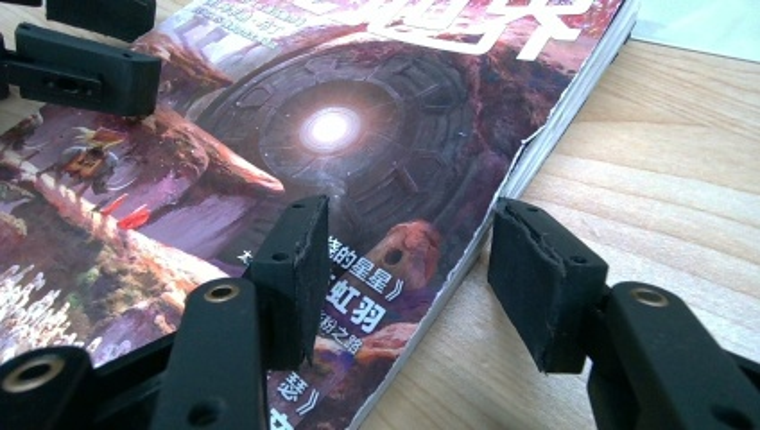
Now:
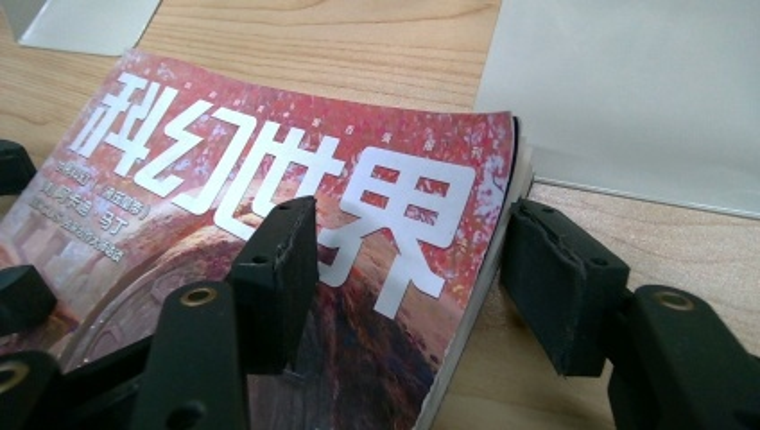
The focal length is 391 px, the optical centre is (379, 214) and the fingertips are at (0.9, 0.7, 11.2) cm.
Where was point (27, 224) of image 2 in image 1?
[190, 22]
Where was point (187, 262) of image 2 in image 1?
[340, 51]
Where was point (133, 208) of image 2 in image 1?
[290, 19]
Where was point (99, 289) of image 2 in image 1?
[253, 63]
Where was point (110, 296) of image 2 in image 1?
[263, 68]
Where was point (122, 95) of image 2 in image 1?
out of view
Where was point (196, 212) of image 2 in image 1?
[349, 24]
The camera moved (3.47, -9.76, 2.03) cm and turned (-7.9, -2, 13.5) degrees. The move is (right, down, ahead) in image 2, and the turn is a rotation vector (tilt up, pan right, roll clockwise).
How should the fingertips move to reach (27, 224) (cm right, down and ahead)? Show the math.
Match in image 1: (190, 22)
Lens distortion: small
Corrected for the turn = (190, 22) rotated by (7.9, 2, -13.5) degrees = (146, 7)
Shift in y = 7 - 224 = -217 px
Pixels from centre = 7 - 214 = -207 px
Depth = (focal length × move down - pixels from centre × move ahead) / shift = (391 × (-9.76) - (-207) × 2.03) / (-217) = (-3816.16 - (-420.21)) / (-217) = -3395.95 / (-217) = 15.6 cm
Right of the camera ≈ -14.2 cm
Down from the camera ≈ 0.4 cm
Offset = (right, down, depth) - fingertips = (-14.2, 0.4, 15.6) - (0.9, 0.7, 11.2) = (-15.1, -0.3, 4.4) cm
If I closed now, would that point be between the fingertips? no
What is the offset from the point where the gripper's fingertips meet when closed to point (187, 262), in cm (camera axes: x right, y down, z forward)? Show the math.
Match in image 1: (340, 51)
Lens distortion: small
Corrected for the turn = (340, 51) rotated by (7.9, 2, -13.5) degrees = (306, -2)
Shift in y = -2 - 262 = -264 px
Pixels from centre = -2 - 214 = -216 px
Depth = (focal length × move down - pixels from centre × move ahead) / shift = (391 × (-9.76) - (-216) × 2.03) / (-264) = (-3816.16 - (-438.48)) / (-264) = -3377.68 / (-264) = 12.8 cm
Right of the camera = (x - centre x) × depth / focal length = (187 - 379) × 12.8 / 391 = -6.3 cm
Down from the camera = (y - centre y) × depth / focal length = (262 - 214) × 12.8 / 391 = 1.6 cm
Offset = (right, down, depth) - fingertips = (-6.3, 1.6, 12.8) - (0.9, 0.7, 11.2) = (-7.2, 0.9, 1.6) cm
If I closed now, would that point be between the fingertips? no
